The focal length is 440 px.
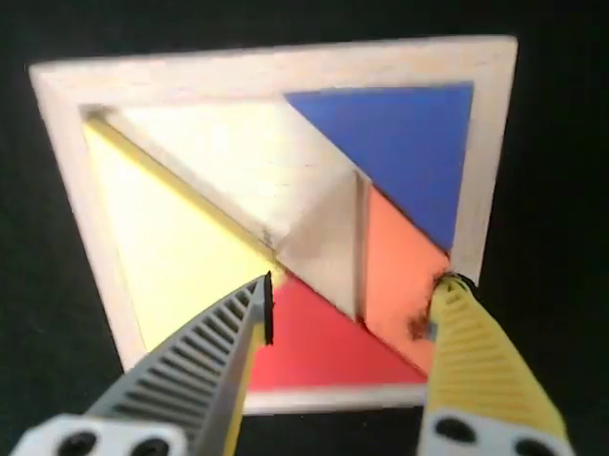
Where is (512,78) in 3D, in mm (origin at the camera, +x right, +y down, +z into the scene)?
(52, -37, 111)

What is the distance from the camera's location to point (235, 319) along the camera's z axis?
0.108 meters

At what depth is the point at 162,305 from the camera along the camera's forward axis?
5.46 inches

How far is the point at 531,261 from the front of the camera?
13.6cm

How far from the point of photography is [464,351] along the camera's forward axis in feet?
0.324

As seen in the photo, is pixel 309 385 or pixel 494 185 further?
pixel 309 385

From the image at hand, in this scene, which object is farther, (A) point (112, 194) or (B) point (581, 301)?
(B) point (581, 301)

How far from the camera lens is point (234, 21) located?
106mm

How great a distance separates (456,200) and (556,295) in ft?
0.164

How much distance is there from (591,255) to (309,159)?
3.54 inches

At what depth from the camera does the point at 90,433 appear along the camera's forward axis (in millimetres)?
71

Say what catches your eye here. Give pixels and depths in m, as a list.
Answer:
- large yellow triangle (159, 229): 0.127 m
- red triangle (315, 350): 0.147 m
- blue triangle (402, 141): 0.117 m
- square wooden tray (285, 57): 0.108 m

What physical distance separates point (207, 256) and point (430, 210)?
6.6 cm

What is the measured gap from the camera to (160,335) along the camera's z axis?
14.5 cm

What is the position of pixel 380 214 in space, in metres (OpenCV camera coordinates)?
(0.022, -0.004, 0.126)

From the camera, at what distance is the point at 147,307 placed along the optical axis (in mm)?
138
